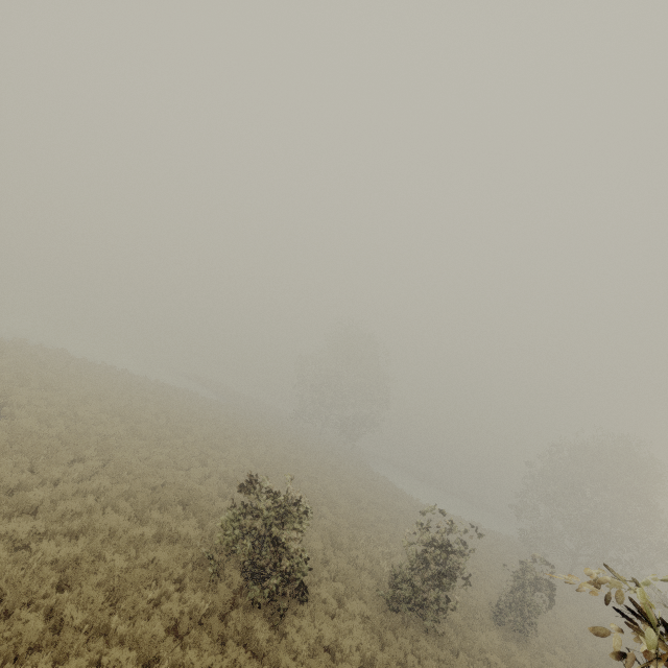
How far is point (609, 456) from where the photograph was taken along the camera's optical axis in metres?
31.5

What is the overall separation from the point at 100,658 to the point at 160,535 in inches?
163

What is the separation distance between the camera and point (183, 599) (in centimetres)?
798

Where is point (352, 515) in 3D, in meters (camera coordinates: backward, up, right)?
(-20.12, -10.91, 1.10)

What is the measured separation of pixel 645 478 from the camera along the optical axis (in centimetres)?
2945

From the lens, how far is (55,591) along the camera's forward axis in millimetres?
6938

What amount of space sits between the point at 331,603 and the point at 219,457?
36.5 ft

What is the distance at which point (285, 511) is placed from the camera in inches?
385

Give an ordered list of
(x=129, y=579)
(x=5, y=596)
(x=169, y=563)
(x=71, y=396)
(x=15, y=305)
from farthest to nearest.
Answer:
(x=15, y=305), (x=71, y=396), (x=169, y=563), (x=129, y=579), (x=5, y=596)

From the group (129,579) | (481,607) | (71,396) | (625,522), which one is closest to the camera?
(129,579)

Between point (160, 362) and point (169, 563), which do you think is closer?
point (169, 563)

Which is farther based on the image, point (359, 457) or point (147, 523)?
point (359, 457)

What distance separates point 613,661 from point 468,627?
36.6 ft

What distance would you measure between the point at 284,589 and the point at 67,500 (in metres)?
6.31

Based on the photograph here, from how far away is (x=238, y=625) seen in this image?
780 centimetres

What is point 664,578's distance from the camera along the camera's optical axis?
2.44 metres

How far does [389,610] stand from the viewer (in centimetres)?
1134

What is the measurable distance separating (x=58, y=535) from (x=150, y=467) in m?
5.67

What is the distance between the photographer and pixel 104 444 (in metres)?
13.4

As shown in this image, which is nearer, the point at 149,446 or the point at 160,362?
the point at 149,446

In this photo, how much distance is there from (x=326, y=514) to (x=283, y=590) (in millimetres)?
10035
